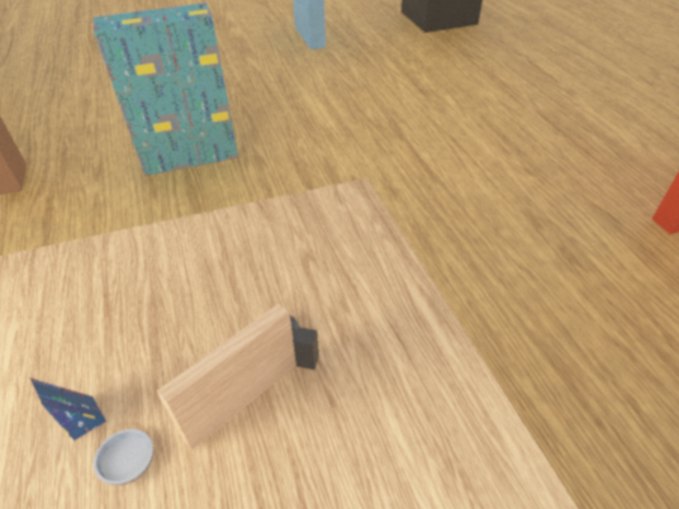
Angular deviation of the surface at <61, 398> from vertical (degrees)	26
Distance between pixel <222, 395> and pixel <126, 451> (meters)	0.143
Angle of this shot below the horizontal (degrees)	44
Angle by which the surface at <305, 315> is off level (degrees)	0
